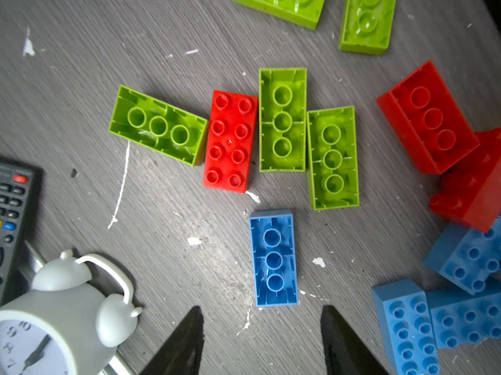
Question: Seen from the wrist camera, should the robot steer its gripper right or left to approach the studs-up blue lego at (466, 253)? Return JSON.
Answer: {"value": "right"}

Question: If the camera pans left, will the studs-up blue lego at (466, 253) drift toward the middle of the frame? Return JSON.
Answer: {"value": "no"}

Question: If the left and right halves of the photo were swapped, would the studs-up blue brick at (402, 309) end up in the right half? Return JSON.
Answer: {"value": "no"}

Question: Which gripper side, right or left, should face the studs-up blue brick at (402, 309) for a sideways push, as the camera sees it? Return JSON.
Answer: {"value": "right"}

